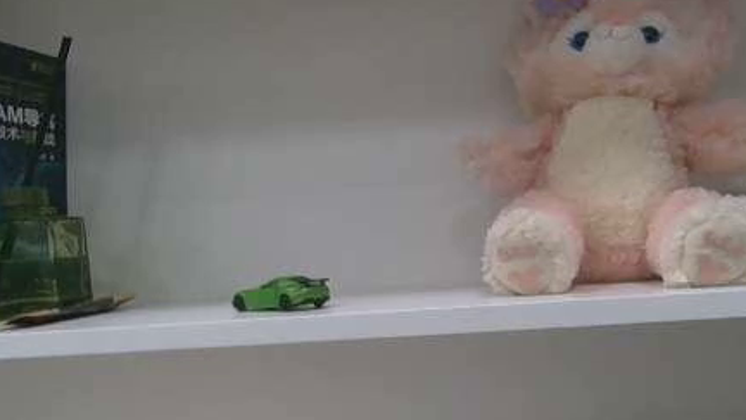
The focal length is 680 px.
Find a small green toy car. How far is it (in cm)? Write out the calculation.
Position in the image: (289, 292)
Edge pixels: (233, 298), (329, 289)
Span in pixels = sqrt((329 - 233)^2 + (298 - 289)^2) = 96 px
Physical span ≈ 7.6 cm
Depth = focal length * physical span / span in pixels = 680 * 7.6 / 96 = 53.8 cm
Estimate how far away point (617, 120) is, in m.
0.543
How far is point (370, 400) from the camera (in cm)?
70.8
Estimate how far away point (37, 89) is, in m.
0.670
